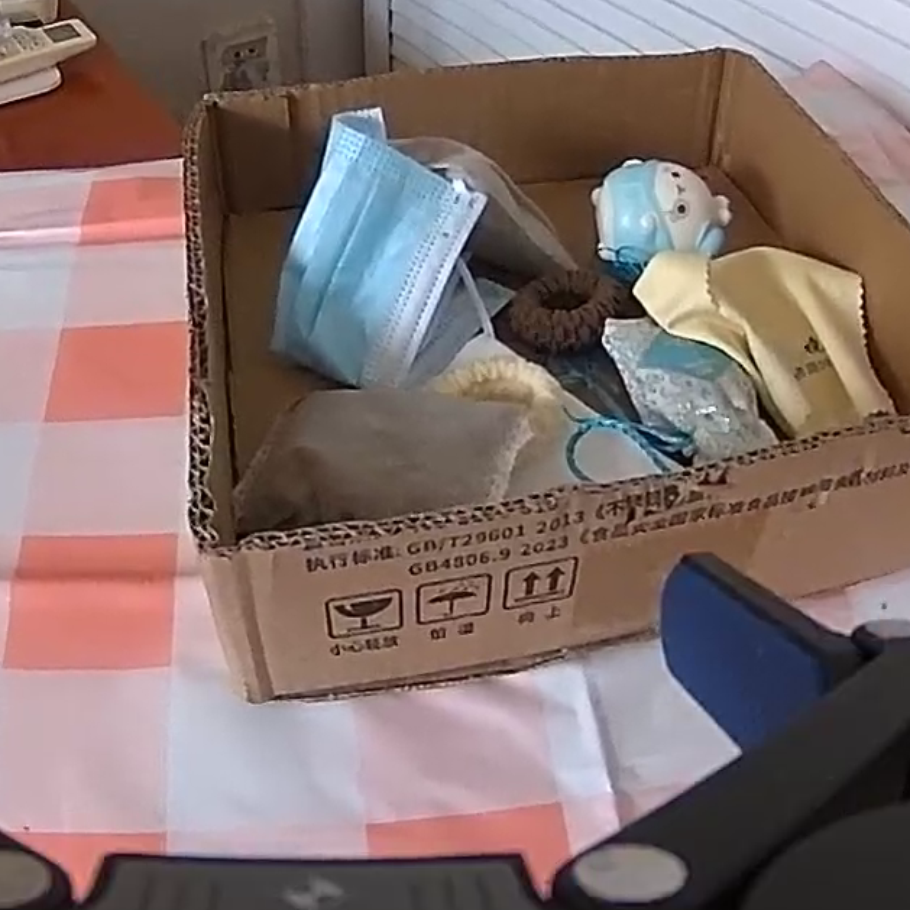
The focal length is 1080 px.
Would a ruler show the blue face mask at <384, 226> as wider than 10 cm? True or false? false
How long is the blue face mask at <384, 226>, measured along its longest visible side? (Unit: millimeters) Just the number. 83
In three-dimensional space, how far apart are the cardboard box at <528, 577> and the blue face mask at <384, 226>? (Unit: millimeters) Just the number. 150
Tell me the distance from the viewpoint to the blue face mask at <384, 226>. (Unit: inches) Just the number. 15.1
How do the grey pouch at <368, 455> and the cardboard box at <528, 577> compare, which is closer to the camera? cardboard box
